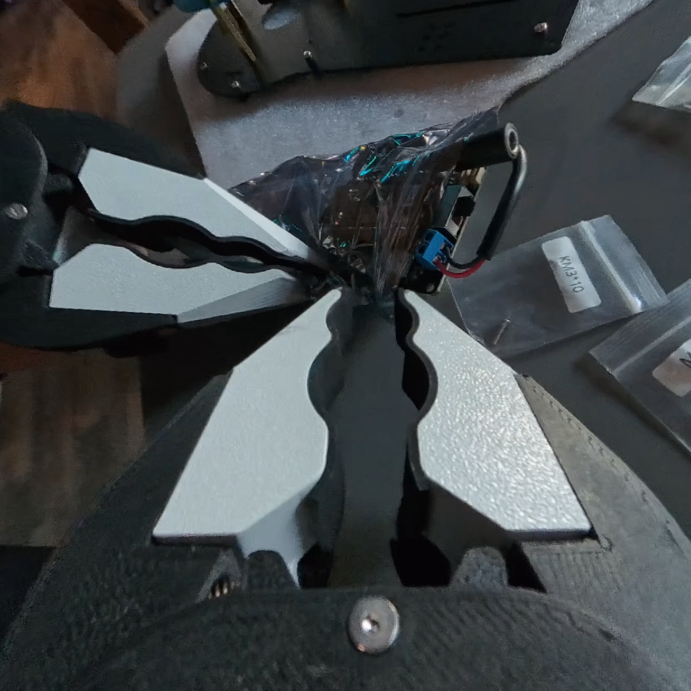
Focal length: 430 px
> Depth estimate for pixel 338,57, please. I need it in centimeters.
about 24.2 centimeters
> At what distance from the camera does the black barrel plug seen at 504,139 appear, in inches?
about 5.0 inches
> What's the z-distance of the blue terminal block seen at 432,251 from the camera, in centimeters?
about 14.1 centimeters
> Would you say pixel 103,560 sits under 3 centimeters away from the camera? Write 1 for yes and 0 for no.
0
